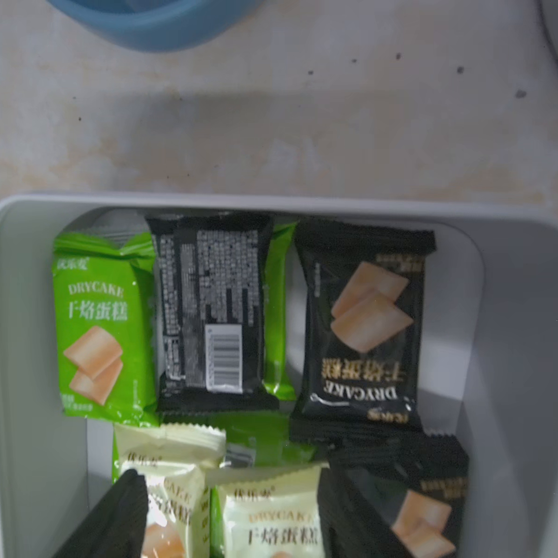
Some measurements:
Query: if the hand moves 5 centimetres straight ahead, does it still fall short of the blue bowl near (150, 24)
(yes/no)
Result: Yes.
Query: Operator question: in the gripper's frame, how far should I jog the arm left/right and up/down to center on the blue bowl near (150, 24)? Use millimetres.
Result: Left by 29 millimetres / up by 115 millimetres.
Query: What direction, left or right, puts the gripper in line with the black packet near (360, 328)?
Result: Right.
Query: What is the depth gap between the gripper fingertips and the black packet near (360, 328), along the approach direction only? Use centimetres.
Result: ~4.3 centimetres.
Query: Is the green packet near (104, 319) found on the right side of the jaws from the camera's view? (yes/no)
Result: No.
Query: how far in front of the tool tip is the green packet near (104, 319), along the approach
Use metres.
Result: ~0.051 metres.
